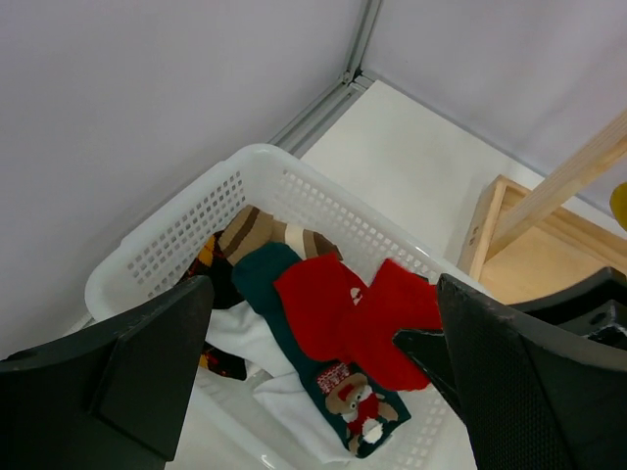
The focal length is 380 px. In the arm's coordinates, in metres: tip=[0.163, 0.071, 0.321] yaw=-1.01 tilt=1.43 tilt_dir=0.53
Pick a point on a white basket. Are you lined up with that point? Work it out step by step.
White basket: pixel (262, 176)
Spot straight below the gripper: (260, 401)
Gap right in the picture: about -0.024 m
Gap up in the picture: about 0.245 m
Picture right, in the arm's axes = (cos(yaw), sin(yaw)) = (cos(-1.01), sin(-1.01)) = (0.532, -0.847)
Picture up, in the arm's axes = (-sin(yaw), cos(yaw)) = (0.847, 0.532)
Move = gap right * picture right + gap up * picture up = -0.024 * (0.532, -0.847) + 0.245 * (0.847, 0.532) = (0.195, 0.151) m
Goal = tip + move = (0.163, 0.071) + (0.195, 0.151) = (0.358, 0.222) m
Distance to move = sqrt(0.195^2 + 0.151^2) = 0.247 m
Lined up (within 0.02 m)? 0.247 >= 0.02, so no
